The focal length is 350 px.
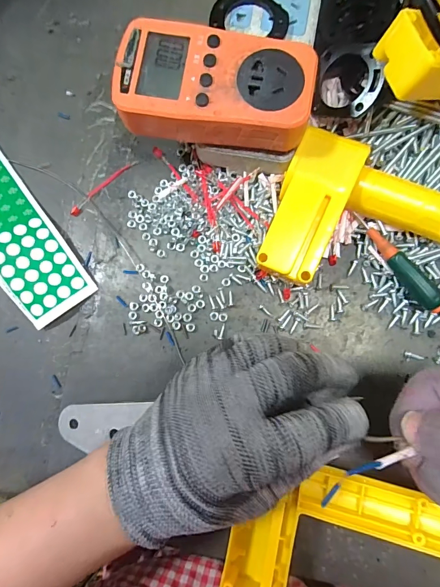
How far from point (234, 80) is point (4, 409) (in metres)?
0.311

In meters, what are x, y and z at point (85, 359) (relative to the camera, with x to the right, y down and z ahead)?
(-0.111, 0.055, 0.287)

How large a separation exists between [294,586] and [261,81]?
0.347 m

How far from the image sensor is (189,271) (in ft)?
0.938

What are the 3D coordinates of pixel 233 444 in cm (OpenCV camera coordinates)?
(0.6, 6.5, 14.9)

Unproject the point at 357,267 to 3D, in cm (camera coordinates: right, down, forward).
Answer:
(10.8, -2.0, 27.2)

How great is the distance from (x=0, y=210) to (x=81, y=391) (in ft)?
0.551

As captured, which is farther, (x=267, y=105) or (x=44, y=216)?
(x=44, y=216)

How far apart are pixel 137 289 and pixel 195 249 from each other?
0.058 metres

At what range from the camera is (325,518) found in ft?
0.748

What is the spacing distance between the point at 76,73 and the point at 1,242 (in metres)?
0.170

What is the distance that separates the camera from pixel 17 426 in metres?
0.289

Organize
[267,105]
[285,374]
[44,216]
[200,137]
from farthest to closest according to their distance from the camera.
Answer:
[44,216], [200,137], [267,105], [285,374]

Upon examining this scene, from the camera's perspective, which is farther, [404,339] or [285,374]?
[404,339]

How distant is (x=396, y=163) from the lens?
0.876ft

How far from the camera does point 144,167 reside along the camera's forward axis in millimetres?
298

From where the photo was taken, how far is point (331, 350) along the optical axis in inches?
10.59

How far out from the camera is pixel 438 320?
260 millimetres

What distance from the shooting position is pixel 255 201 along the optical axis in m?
0.275

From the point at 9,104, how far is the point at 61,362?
24.5 cm

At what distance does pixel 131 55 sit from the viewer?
0.739ft

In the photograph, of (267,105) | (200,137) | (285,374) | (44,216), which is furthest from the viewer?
(44,216)

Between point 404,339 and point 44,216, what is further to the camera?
point 44,216
